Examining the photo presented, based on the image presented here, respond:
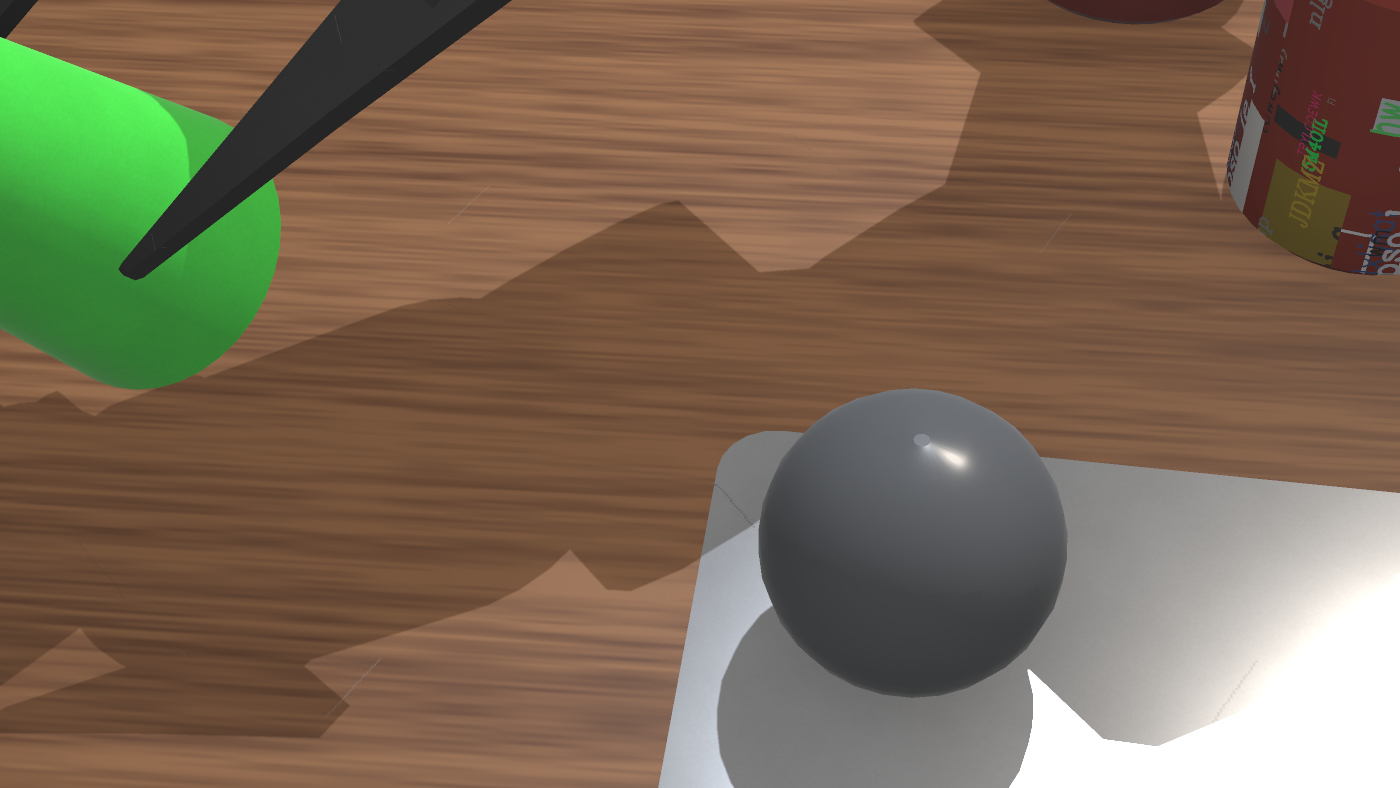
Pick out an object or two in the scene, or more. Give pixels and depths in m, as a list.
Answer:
- ball [912, 543]: 0.416 m

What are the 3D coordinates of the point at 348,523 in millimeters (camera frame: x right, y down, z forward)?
(-85, 31, 498)

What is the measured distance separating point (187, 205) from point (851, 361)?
7.21 inches

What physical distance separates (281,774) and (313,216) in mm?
181

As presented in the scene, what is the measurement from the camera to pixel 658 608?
0.48 metres

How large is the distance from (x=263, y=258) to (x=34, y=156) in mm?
72

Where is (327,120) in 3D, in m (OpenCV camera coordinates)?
(-0.075, -0.055, 0.418)

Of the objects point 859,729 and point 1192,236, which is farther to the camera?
point 1192,236

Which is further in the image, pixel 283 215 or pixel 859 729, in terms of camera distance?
pixel 283 215

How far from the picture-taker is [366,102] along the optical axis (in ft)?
1.38

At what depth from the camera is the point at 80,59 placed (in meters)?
0.62

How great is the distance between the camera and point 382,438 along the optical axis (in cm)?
51.7

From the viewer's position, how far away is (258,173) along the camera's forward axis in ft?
1.38

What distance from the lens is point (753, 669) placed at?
468 mm

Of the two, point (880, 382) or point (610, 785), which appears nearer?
point (610, 785)

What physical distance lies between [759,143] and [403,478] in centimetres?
15.4

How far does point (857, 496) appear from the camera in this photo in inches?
16.58

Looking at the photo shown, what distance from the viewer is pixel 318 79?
1.374 ft
